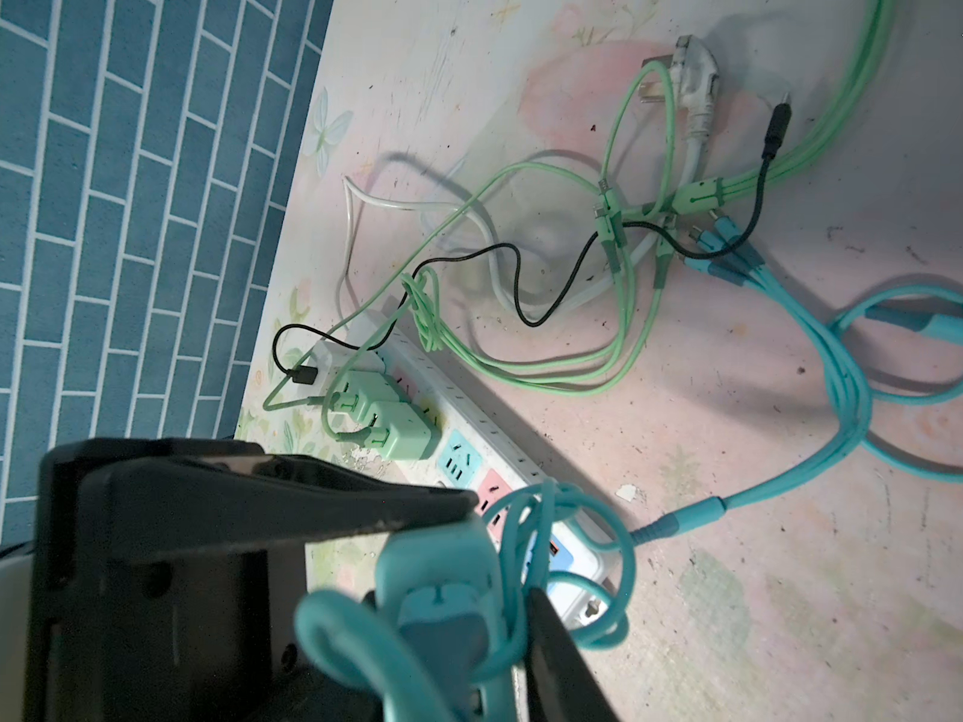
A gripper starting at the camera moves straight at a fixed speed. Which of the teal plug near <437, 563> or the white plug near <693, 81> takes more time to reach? the white plug
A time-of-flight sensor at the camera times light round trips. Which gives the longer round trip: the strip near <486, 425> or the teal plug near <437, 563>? the strip
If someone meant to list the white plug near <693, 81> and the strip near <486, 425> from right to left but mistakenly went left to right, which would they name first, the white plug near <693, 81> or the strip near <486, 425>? the strip
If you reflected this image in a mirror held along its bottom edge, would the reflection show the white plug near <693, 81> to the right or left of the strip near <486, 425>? right
